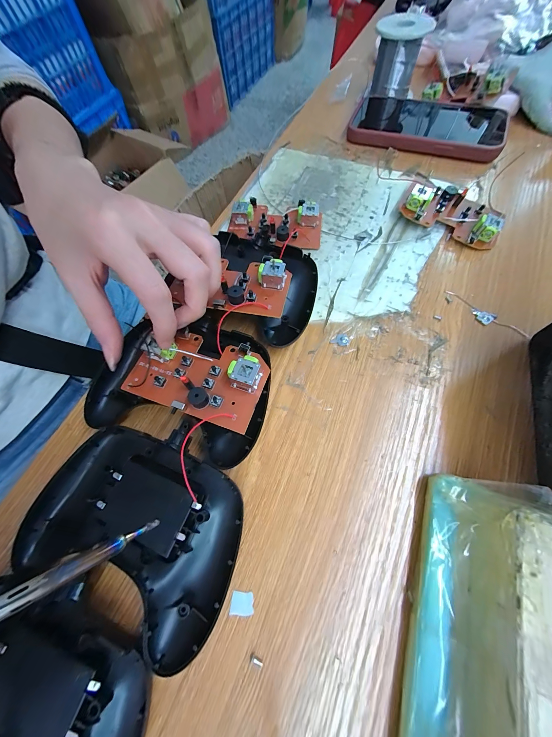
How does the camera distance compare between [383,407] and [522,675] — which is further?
[383,407]

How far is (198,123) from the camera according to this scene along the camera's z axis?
1.332 m

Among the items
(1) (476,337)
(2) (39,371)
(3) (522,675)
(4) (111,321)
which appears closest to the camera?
(3) (522,675)

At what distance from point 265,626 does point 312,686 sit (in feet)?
0.105

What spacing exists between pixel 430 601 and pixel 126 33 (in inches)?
78.43

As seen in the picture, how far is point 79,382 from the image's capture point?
0.934ft

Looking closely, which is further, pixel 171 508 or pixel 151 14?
pixel 151 14

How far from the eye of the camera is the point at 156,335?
0.160 meters

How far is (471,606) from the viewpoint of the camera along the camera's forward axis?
0.125 m

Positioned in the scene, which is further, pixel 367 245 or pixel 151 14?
pixel 151 14

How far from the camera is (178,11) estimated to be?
3.804 ft

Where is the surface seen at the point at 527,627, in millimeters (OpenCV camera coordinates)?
(99, 102, 106)

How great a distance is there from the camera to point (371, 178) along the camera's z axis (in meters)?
0.278

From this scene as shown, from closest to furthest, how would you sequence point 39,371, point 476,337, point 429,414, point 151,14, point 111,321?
1. point 111,321
2. point 429,414
3. point 476,337
4. point 39,371
5. point 151,14

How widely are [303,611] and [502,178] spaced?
0.451m

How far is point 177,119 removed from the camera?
1270 mm

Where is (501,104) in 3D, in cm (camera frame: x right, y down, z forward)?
(25.7, -30.1, 29.8)

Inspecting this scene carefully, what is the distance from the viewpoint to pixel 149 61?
3.659ft

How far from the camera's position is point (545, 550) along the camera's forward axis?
0.379 feet

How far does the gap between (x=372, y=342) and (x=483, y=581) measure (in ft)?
0.476

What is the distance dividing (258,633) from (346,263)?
0.265 metres

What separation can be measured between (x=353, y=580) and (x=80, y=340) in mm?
313

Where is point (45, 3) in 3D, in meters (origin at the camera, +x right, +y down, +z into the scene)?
(-0.750, -1.186, 0.822)
